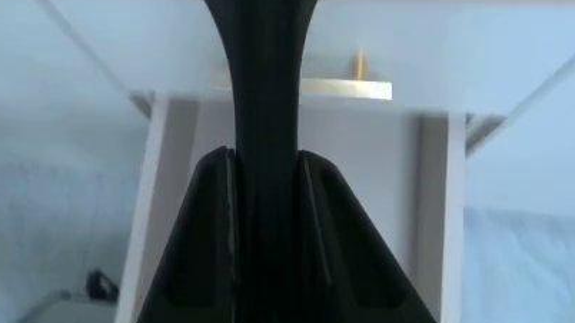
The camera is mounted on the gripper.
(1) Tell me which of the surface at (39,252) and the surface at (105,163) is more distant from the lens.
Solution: the surface at (39,252)
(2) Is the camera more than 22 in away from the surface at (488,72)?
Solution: nope
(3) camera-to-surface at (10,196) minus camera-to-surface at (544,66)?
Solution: 28.2 in
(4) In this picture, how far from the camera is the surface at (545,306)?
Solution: 37.9 in
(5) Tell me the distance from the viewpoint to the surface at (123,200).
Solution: 41.1 in
